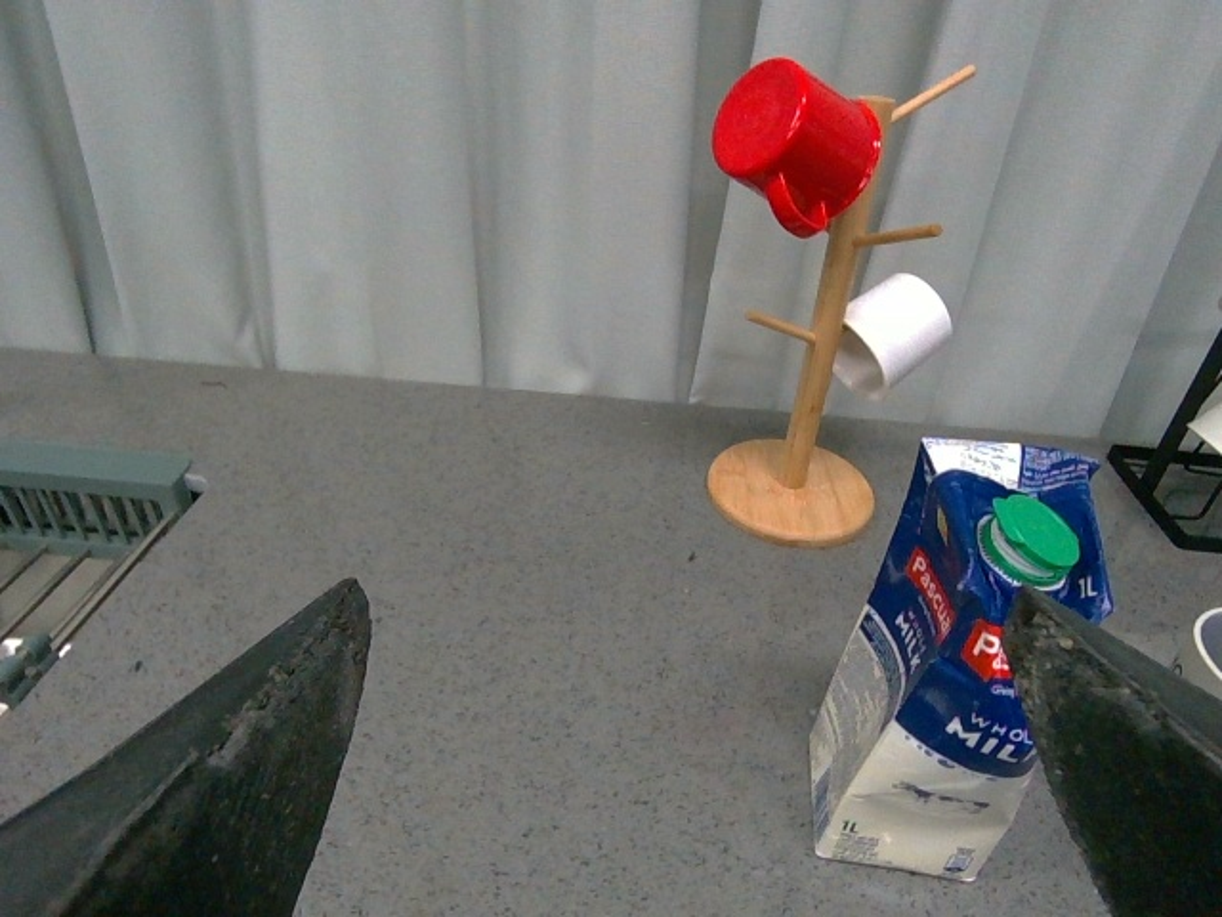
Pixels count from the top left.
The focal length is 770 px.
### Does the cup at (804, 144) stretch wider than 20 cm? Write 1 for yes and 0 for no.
0

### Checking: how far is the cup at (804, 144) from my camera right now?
That's 0.400 m.

